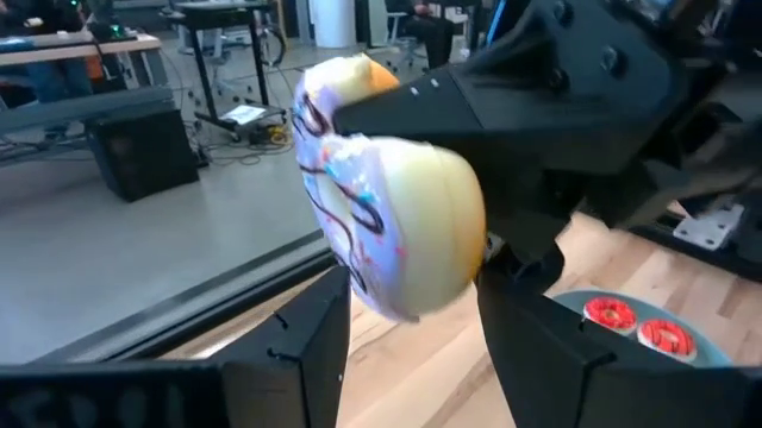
Q: To put the teal plate at 575,297 at the image centre by sliding the object itself, should it move right or left?
A: left
Q: Which way, right or left, should a helper shove the red donut at 607,309, as seen by the camera, so the gap between it and the gripper shrinks?
A: left
